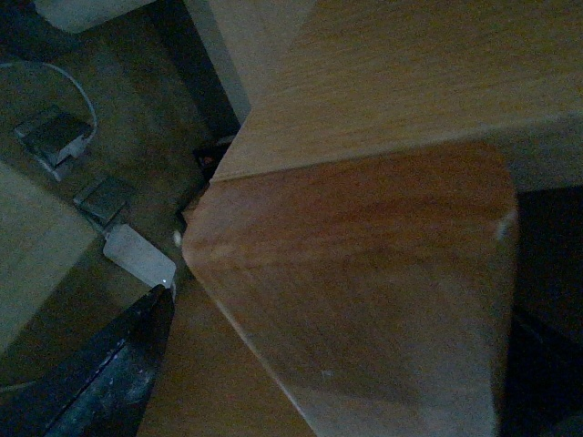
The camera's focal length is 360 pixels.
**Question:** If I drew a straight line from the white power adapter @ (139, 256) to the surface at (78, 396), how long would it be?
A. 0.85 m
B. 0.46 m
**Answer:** A.

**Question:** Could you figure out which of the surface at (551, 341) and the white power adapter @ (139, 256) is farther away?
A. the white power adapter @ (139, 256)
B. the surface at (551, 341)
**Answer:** A.

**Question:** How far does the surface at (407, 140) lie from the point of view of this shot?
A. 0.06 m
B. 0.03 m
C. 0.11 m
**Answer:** A.

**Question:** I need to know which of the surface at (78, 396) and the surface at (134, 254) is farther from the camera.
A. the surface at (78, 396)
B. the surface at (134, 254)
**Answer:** B.

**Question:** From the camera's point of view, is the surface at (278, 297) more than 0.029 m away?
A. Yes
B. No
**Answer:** A.

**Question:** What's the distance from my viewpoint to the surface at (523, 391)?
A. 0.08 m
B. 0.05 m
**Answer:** A.

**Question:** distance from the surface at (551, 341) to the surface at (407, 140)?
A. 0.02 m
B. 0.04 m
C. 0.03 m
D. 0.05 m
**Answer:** D.

